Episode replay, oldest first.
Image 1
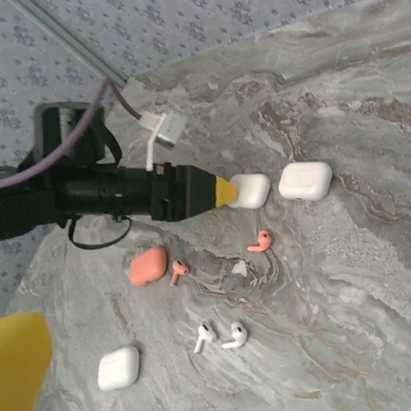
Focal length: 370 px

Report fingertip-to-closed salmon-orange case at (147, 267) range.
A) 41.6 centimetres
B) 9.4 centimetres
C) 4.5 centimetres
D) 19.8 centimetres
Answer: A
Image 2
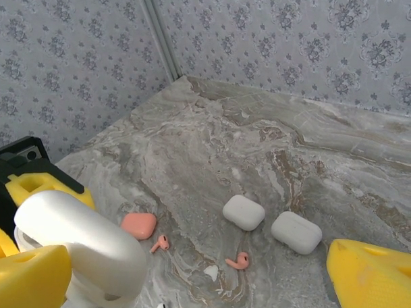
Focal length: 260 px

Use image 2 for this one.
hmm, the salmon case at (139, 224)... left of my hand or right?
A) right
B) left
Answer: B
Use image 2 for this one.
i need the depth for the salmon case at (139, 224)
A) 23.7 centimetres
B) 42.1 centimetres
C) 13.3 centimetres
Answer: B
